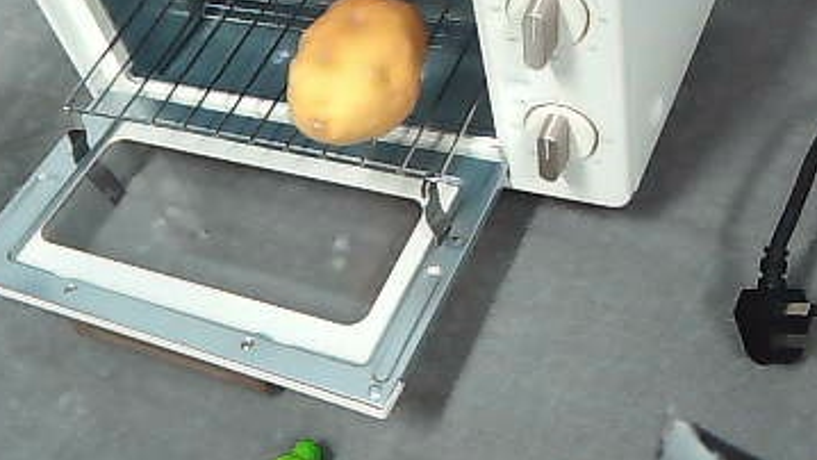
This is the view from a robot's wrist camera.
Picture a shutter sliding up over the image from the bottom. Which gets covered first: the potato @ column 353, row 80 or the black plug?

The black plug.

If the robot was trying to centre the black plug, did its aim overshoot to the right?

No.

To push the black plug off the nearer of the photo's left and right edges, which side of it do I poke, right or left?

Left.

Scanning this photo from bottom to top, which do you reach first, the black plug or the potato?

The black plug.

